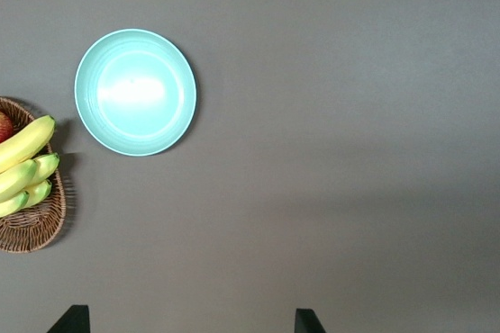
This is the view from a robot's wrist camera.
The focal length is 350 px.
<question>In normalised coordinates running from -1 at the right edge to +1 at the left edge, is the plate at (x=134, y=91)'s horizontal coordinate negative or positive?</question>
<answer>Positive.</answer>
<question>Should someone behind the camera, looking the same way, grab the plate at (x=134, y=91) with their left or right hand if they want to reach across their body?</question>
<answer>Right.</answer>
